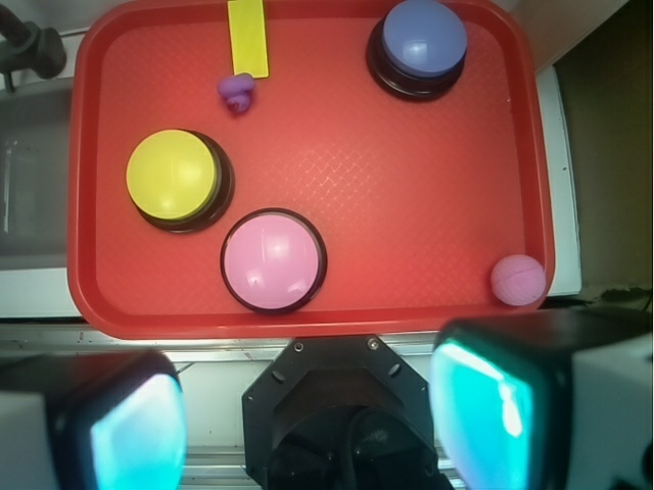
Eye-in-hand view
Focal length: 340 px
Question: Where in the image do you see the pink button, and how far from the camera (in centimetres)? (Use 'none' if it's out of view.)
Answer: [274, 261], 26.4cm

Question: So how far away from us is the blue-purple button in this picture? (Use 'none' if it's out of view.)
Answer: 28.1cm from the camera.

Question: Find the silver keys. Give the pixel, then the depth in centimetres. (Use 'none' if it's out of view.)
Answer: none

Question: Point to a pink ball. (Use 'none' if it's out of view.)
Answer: [518, 280]

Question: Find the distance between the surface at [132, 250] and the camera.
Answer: The surface at [132, 250] sits about 30.8cm away.

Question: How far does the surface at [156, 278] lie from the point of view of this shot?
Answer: 30.7cm.

